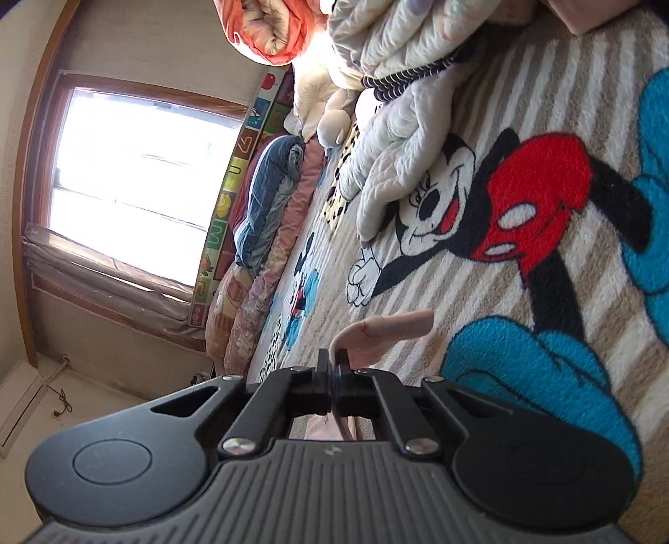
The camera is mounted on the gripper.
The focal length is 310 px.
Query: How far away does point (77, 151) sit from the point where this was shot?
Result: 1.339 m.
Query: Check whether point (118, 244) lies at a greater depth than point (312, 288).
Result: Yep.
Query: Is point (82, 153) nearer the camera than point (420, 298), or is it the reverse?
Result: Point (420, 298).
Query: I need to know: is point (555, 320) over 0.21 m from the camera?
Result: Nope.
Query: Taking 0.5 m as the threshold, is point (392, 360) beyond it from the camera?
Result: Nope.
